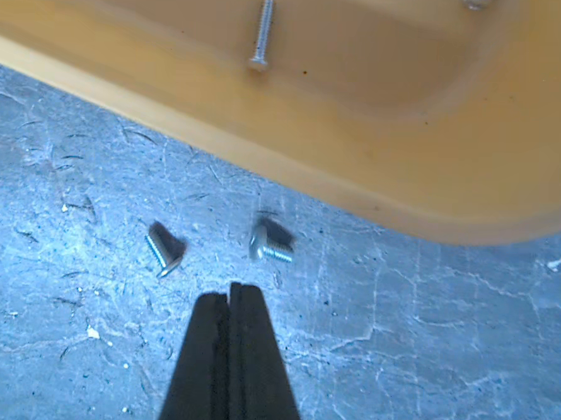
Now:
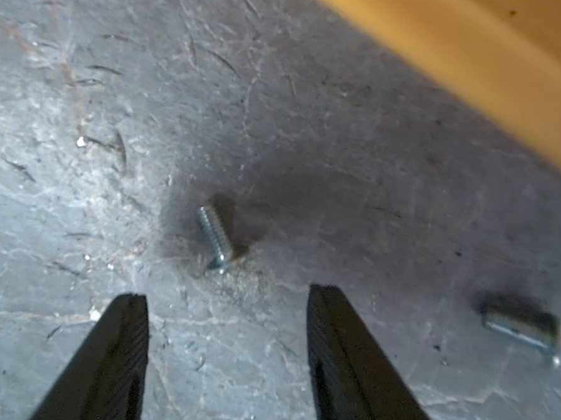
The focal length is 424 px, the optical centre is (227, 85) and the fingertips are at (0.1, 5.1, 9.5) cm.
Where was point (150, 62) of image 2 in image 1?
[100, 146]
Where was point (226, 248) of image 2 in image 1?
[169, 262]
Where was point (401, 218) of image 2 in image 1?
[278, 215]
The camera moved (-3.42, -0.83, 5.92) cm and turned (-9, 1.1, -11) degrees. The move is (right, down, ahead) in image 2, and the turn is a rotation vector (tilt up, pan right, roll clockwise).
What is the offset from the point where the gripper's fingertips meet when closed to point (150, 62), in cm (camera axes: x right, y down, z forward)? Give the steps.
Same point in image 1: (100, 146)
Lens distortion: small
Corrected for the turn = (100, 146) rotated by (9, -1.1, 11) degrees = (89, 53)
Disparity in x = 89 − 150 = -61 px
Pixels from centre = 89 − 227 = -138 px
Depth = (focal length × move right − pixels from centre × move ahead) / disparity = (424 × (-3.42) − (-138) × 5.92) / (-61) = (-1450.08 − (-816.96)) / (-61) = -633.12 / (-61) = 10.4 cm
Right of the camera = (x − centre x) × depth / focal length = (150 − 227) × 10.4 / 424 = -1.9 cm
Down from the camera = (y − centre y) × depth / focal length = (62 − 85) × 10.4 / 424 = -0.6 cm
Offset = (right, down, depth) − fingertips = (-1.9, -0.6, 10.4) − (0.1, 5.1, 9.5) = (-2.0, -5.7, 0.9) cm
Would closing now pinch that exact spot? no
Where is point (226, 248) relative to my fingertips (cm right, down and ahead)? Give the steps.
Same point in image 1: (169, 262)
Lens distortion: small
Corrected for the turn = (169, 262) rotated by (9, -1.1, 11) degrees = (139, 175)
Disparity in x = 139 − 226 = -87 px
Pixels from centre = 139 − 227 = -88 px
Depth = (focal length × move right − pixels from centre × move ahead) / disparity = (424 × (-3.42) − (-88) × 5.92) / (-87) = (-1450.08 − (-520.96)) / (-87) = -929.12 / (-87) = 10.7 cm
Right of the camera ≈ 0.0 cm
Down from the camera ≈ 3.8 cm
Offset = (right, down, depth) − fingertips = (0.0, 3.8, 10.7) − (0.1, 5.1, 9.5) = (-0.1, -1.3, 1.2) cm
Would closing now pinch that exact spot? no
